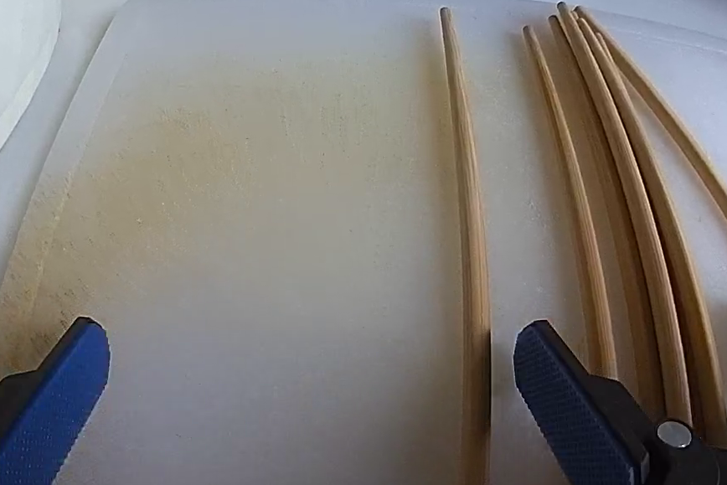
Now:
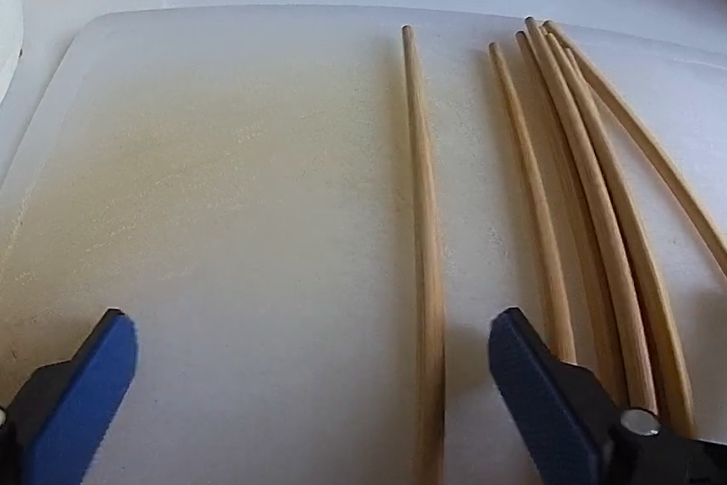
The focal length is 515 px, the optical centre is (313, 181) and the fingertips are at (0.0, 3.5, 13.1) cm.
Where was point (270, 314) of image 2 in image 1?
[316, 287]
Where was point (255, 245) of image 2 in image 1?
[301, 219]
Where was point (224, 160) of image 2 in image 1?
[268, 136]
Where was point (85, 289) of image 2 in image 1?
[135, 260]
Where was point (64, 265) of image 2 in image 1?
[113, 236]
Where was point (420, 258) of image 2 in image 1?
[463, 229]
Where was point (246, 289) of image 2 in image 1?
[293, 263]
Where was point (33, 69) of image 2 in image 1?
[73, 48]
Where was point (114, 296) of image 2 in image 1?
[161, 270]
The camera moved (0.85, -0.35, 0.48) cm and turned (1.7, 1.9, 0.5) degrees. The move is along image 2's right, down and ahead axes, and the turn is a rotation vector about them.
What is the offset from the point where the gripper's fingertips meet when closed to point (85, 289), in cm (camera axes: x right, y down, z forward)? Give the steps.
Same point in image 1: (135, 260)
Lens distortion: too large to triangulate
Depth by eye: about 12.8 cm
Right of the camera: about -6.2 cm
Down from the camera: about 2.9 cm
From the fingertips = (right, down, depth) - fingertips = (-6.2, 2.9, 12.8) - (0.0, 3.5, 13.1) = (-6.2, -0.6, -0.3) cm
Between the fingers? no
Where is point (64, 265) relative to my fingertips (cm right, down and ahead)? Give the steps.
Same point in image 1: (113, 236)
Lens distortion: too large to triangulate
Depth by eye: about 13.3 cm
Right of the camera: about -7.1 cm
Down from the camera: about 2.4 cm
From the fingertips = (right, down, depth) - fingertips = (-7.1, 2.4, 13.3) - (0.0, 3.5, 13.1) = (-7.1, -1.1, 0.2) cm
Between the fingers? no
